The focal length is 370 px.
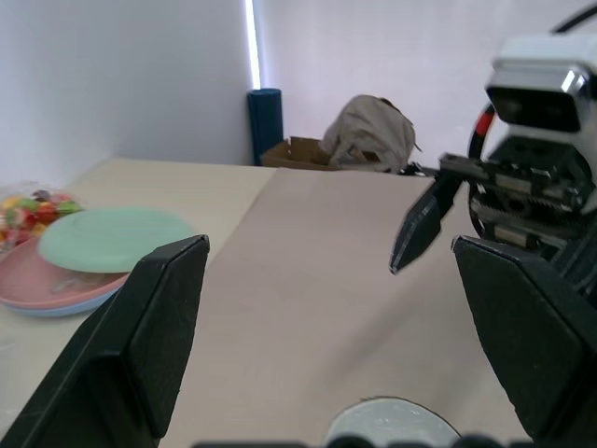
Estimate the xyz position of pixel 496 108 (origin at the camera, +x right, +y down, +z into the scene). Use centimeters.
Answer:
(10.0, -5.8, 18.3)

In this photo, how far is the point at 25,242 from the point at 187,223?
0.216 m

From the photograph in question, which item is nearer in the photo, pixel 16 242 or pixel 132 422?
pixel 132 422

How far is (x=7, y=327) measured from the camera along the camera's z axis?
40.2 cm

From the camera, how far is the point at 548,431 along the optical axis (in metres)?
0.065

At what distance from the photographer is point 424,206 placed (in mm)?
202

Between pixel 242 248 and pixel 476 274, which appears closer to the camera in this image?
pixel 476 274

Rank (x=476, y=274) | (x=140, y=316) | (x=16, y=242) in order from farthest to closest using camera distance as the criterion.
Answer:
(x=16, y=242)
(x=476, y=274)
(x=140, y=316)

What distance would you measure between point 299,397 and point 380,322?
0.387ft

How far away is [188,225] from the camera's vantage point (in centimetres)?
58.5

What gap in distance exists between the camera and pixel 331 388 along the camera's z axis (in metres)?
0.321

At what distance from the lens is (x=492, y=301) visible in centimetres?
8.4

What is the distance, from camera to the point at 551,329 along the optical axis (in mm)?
65

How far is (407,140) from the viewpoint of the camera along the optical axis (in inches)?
50.85

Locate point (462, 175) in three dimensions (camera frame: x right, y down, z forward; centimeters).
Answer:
(9.2, -2.8, 20.8)

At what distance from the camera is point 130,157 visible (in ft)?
2.971

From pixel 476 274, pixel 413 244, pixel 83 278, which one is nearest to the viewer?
pixel 476 274

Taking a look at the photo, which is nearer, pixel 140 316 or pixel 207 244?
pixel 140 316

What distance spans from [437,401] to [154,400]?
299 mm

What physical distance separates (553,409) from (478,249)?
0.119 ft

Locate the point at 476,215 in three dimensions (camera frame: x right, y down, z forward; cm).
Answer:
(10.8, -0.6, 22.3)

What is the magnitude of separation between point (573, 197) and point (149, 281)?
19.2cm

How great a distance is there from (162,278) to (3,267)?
50.5cm
